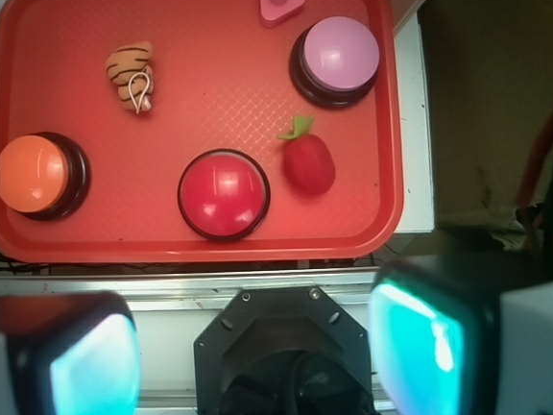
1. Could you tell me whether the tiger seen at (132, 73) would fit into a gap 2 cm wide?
no
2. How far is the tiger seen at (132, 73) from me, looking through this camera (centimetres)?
27.3
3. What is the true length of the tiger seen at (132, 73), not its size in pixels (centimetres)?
5.7
